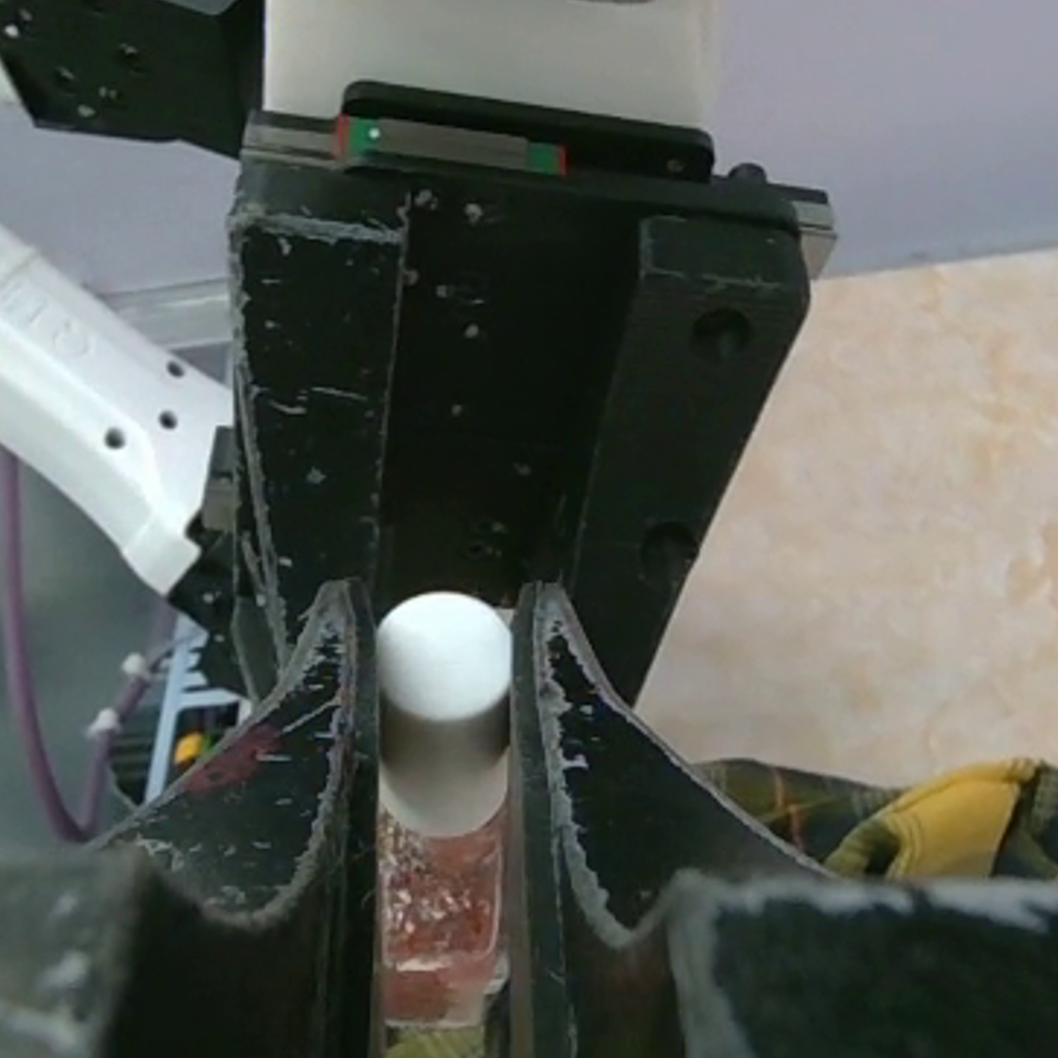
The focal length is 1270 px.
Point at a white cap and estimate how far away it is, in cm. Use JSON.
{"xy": [438, 633], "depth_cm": 13.1}
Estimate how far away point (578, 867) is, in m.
0.073
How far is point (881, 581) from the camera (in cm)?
55.5
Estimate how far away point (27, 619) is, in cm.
61.7
